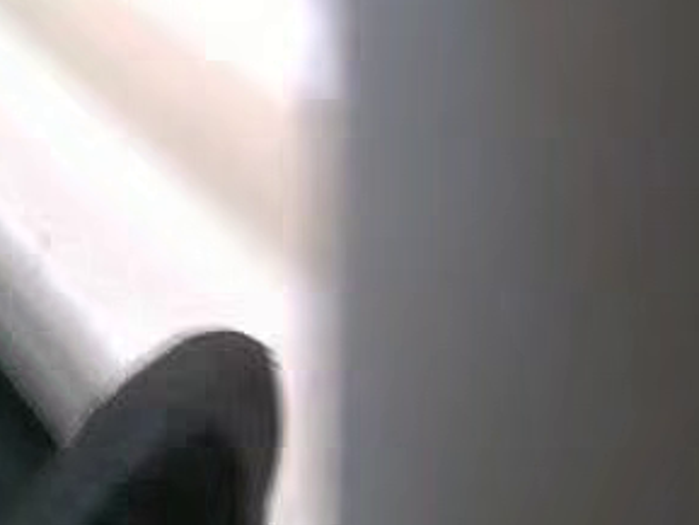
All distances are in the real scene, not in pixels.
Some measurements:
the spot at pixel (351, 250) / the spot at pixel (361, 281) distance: 0.2 centimeters.
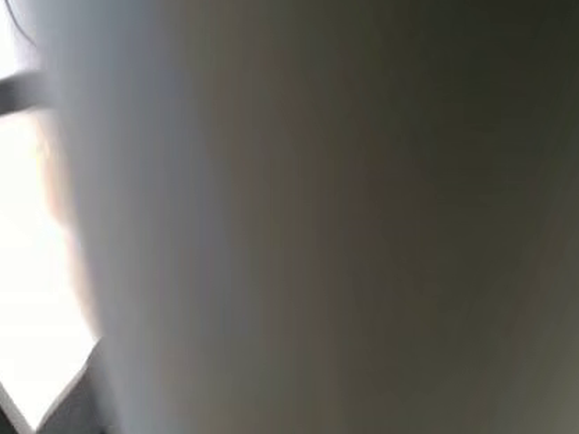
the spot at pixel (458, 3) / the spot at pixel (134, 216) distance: 3.3 centimeters.
